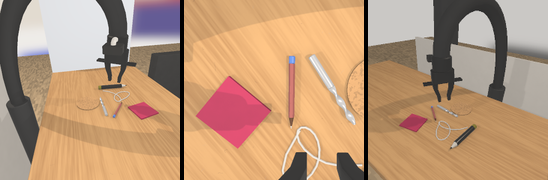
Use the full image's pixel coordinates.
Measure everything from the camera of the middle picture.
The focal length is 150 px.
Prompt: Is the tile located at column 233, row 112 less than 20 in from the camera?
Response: Yes

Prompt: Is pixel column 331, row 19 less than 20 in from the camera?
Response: Yes

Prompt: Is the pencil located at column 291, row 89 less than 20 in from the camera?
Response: Yes

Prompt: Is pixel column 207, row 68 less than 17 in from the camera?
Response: Yes

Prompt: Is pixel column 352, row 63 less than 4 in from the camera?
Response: No

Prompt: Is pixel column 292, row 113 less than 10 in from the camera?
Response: Yes

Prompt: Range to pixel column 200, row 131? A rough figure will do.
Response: 10 in or so.

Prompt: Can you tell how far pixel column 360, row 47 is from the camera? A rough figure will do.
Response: Somewhere near 7 in.

